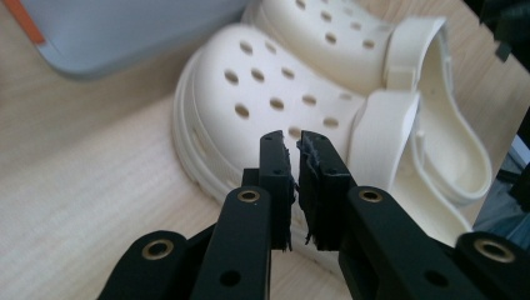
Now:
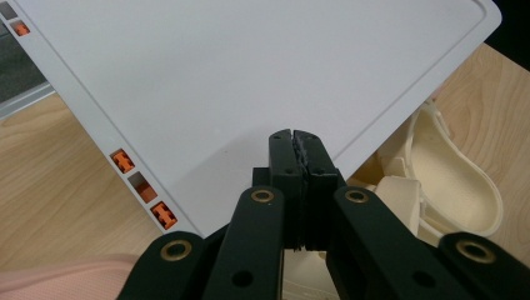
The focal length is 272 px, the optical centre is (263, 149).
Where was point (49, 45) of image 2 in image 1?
out of view
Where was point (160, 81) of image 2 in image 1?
out of view
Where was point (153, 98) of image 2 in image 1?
out of view
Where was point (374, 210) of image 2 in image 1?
on the gripper
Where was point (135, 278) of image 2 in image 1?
on the gripper
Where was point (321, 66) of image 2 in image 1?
out of view
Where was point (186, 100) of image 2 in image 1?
out of view
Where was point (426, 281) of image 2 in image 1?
on the gripper
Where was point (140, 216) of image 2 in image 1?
out of view
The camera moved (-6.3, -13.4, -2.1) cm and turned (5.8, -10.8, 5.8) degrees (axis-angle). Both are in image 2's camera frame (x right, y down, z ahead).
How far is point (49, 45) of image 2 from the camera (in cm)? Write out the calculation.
In image 1: out of view, so can't triangulate
Depth: about 13.2 cm
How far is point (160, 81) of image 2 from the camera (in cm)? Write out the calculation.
In image 1: out of view, so can't triangulate
Depth: about 13.6 cm
